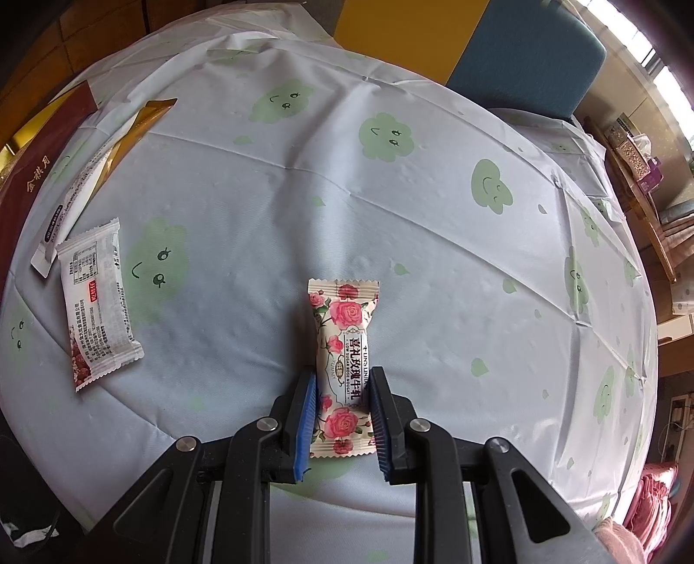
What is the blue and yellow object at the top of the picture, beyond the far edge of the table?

The back of a chair

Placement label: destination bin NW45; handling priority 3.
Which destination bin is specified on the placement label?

NW45

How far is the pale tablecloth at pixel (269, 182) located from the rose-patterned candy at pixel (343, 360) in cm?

I get 11.3 centimeters.

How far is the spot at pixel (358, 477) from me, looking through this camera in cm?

10.9 centimeters, roughly.

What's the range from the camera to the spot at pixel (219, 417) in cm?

Approximately 10.6 centimeters.

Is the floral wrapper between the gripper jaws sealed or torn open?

Sealed

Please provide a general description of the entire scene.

A black two-jawed gripper reaches over a table covered with a pale cloth printed with green smiling cloud shapes. A small packet lies between its jaws, and further packets rest on the left side of the table. A chair and a bright window are visible in the background.

